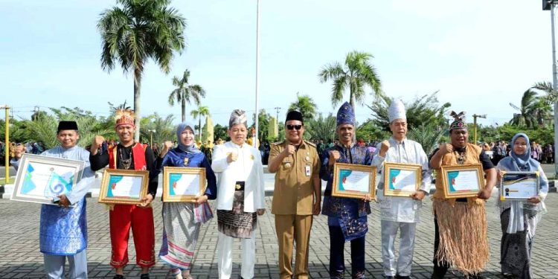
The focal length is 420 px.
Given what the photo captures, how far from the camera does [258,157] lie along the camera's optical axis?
480 cm

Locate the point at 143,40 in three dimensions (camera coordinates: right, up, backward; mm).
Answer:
(-6593, 4805, -20547)

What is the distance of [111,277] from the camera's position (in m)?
5.06

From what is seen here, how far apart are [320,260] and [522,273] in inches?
95.9

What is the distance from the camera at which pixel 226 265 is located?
4578 millimetres

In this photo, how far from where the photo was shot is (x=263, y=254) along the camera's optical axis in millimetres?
6180

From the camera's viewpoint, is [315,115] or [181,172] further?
[315,115]

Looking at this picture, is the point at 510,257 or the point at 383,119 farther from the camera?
the point at 383,119

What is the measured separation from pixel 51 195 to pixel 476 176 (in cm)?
437

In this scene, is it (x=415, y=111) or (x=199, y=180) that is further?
(x=415, y=111)

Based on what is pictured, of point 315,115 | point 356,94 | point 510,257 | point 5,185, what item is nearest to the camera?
point 510,257

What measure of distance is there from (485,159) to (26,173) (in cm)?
482

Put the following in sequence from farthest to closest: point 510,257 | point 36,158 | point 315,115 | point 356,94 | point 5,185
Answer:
point 315,115 > point 356,94 > point 5,185 > point 510,257 > point 36,158

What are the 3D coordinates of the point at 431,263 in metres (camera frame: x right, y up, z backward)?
(2.05, -1.66, -5.66)

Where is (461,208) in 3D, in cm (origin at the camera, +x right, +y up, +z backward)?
(206, -78, -477)

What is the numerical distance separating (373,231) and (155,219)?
4.50 meters

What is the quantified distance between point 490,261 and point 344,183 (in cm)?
290

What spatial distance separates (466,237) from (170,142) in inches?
137

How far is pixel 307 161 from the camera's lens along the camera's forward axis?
4.61 meters

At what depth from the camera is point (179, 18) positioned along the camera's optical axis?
21703mm

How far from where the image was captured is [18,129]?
34.5m

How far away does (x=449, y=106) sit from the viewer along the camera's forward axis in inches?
1016

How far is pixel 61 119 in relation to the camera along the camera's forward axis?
1662 cm
